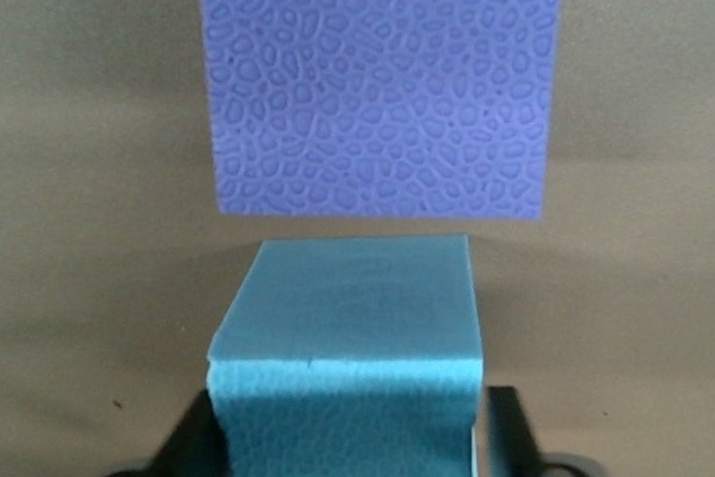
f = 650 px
Q: What is the two-direction offset between the gripper axis and the blue block at x=349, y=303?
A. left: 0.00 m; down: 0.03 m
B. left: 0.00 m; up: 0.03 m
A: B. left: 0.00 m; up: 0.03 m
Q: What's the planar correction from the current tool axis to the purple block at x=380, y=42?
A. right: 0.01 m; up: 0.09 m
B. right: 0.01 m; down: 0.09 m
A: A. right: 0.01 m; up: 0.09 m
